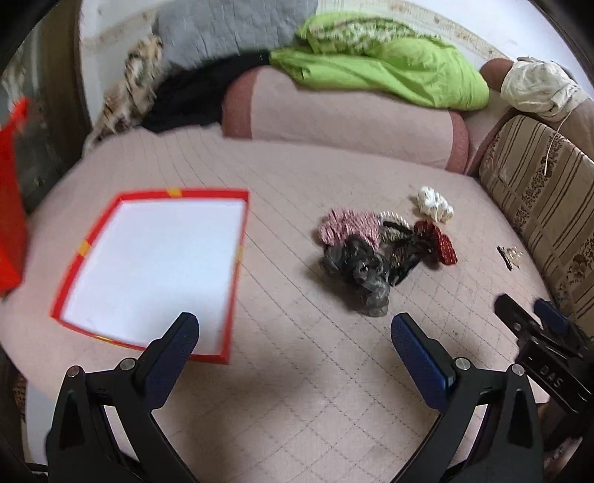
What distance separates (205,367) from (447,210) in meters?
0.446

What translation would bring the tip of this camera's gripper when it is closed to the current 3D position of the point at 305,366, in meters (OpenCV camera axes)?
(0.010, 0.084, 0.079)

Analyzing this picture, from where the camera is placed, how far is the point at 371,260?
224mm

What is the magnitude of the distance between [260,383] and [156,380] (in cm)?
15.6

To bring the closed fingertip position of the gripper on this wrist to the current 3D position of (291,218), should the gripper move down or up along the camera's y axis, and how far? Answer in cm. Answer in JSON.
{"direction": "up", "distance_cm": 8.4}

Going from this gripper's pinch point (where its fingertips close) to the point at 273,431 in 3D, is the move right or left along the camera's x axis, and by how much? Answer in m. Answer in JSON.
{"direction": "left", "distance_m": 0.021}

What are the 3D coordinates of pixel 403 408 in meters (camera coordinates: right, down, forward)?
(0.114, 0.169, 0.178)

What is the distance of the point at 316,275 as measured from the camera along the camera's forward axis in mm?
293

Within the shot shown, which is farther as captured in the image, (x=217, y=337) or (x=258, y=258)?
(x=258, y=258)

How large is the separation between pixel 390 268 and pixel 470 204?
409 millimetres

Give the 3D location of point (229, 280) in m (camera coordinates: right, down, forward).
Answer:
(-0.080, 0.039, 0.268)

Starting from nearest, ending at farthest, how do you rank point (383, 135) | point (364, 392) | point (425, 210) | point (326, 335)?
1. point (364, 392)
2. point (326, 335)
3. point (425, 210)
4. point (383, 135)

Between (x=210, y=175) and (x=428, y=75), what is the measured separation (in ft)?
2.178

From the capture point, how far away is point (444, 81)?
0.434 metres

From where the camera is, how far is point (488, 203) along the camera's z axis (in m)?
0.498

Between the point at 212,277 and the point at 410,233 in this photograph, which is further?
the point at 410,233

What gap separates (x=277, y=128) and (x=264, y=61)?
27.4cm

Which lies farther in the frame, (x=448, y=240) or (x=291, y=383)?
(x=448, y=240)

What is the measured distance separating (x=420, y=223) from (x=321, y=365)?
26.0 cm

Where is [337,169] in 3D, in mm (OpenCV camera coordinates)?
(93, -176, 484)

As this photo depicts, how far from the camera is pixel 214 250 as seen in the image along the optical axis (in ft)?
0.968

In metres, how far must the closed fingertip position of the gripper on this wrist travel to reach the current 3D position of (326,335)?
0.127

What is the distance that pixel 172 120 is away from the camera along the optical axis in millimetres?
575

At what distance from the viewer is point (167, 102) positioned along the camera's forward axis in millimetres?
551

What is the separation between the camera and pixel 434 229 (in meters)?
0.294

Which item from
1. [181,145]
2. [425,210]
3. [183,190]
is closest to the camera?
[183,190]

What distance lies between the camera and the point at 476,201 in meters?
0.485
